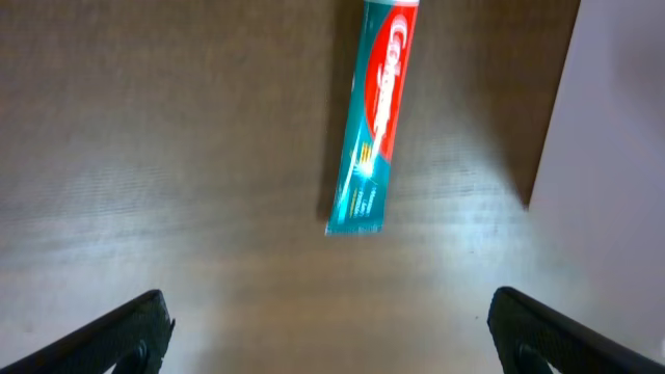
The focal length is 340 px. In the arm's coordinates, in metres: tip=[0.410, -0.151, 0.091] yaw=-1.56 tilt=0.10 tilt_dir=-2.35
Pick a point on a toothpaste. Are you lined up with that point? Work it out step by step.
Toothpaste: at (389, 19)
Where the gripper would land: (318, 158)
Offset right in the picture ~ 0.027 m
Offset up in the picture ~ 0.069 m
Picture right, in the arm's axes = (cos(yaw), sin(yaw)) = (cos(-1.56), sin(-1.56)) = (0.011, -1.000)
Picture up, in the arm's axes = (-sin(yaw), cos(yaw)) = (1.000, 0.011)
Move = offset right * picture right + offset up * picture up = 0.027 * (0.011, -1.000) + 0.069 * (1.000, 0.011) = (0.069, -0.026) m
New position = tip + move = (0.410, -0.151) + (0.069, -0.026) = (0.479, -0.177) m
Length of the move = sqrt(0.069**2 + (-0.026)**2) = 0.074 m
Lined up (within 0.02 m)? 0.074 >= 0.02, so no
